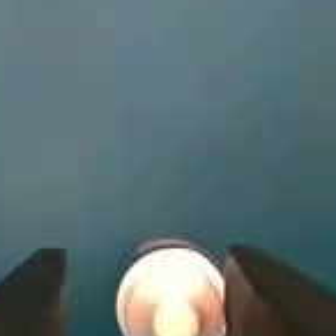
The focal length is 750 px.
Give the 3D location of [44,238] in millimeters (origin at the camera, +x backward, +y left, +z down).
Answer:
(-148, 25, 14)

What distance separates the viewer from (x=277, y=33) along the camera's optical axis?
0.152m

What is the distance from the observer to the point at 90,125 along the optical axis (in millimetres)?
149

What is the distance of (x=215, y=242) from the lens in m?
0.149

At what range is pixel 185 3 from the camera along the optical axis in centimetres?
15.1

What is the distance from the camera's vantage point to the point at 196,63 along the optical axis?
0.495 ft

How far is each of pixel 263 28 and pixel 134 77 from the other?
27 millimetres

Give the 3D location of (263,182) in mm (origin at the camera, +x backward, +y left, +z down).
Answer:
(-150, -18, 3)

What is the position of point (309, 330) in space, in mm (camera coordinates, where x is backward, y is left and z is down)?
(-80, -14, 17)

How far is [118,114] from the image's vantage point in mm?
150

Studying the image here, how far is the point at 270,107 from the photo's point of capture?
0.496 feet

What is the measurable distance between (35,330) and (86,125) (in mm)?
76

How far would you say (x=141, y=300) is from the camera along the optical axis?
112 millimetres

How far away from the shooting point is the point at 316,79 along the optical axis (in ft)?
0.497

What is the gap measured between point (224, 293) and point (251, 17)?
0.064 metres

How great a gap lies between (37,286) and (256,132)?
7.3 cm

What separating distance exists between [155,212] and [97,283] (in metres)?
0.018
